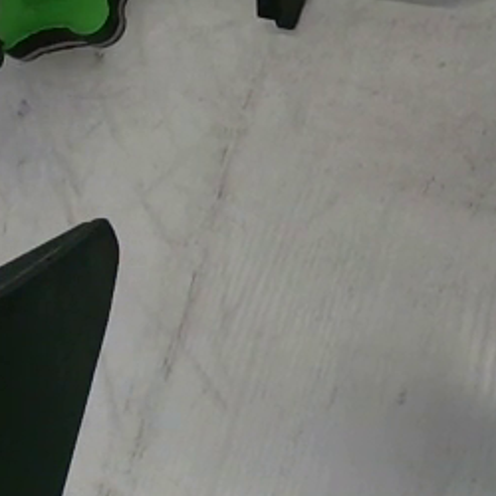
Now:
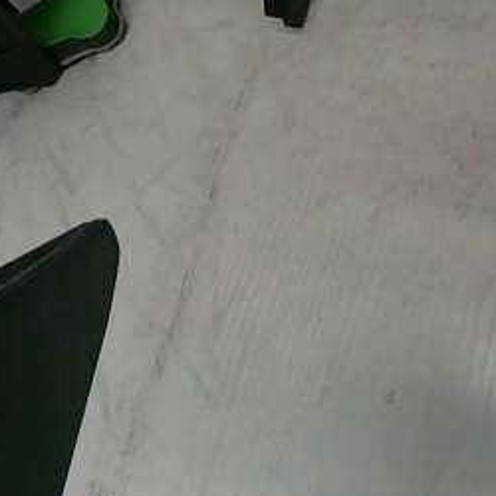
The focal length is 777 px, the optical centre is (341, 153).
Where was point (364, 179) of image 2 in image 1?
[373, 179]
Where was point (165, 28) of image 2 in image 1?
[172, 27]
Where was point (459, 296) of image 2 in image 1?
[470, 296]
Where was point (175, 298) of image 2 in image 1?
[183, 298]
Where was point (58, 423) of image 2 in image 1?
on the gripper
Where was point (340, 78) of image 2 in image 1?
[349, 77]
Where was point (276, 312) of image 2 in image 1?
[286, 312]
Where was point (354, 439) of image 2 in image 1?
[364, 440]
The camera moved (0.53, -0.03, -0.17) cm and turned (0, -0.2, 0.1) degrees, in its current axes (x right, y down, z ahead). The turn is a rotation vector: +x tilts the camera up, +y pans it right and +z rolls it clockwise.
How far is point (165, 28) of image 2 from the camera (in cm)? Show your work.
Same point in image 1: (172, 27)
Lens distortion: small
With the camera's turn undone = (172, 27) rotated by (0, 0.2, -0.1) degrees = (175, 27)
Shift in x = 175 - 165 = 10 px
Pixels from centre = 175 - 341 = -166 px
Depth = (focal length * move right - pixels from centre * move ahead) / shift = (777 * 0.53 - (-166) * (-0.17)) / 10 = (411.81 - 28.22) / 10 = 383.59 / 10 = 38.4 cm
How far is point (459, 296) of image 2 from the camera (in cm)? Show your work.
Same point in image 1: (470, 296)
Lens distortion: small
With the camera's turn undone = (470, 296) rotated by (0, 0.2, -0.1) degrees = (473, 296)
Shift in x = 473 - 459 = 14 px
Pixels from centre = 473 - 341 = 132 px
Depth = (focal length * move right - pixels from centre * move ahead) / shift = (777 * 0.53 - 132 * (-0.17)) / 14 = (411.81 - (-22.44)) / 14 = 434.25 / 14 = 31.0 cm
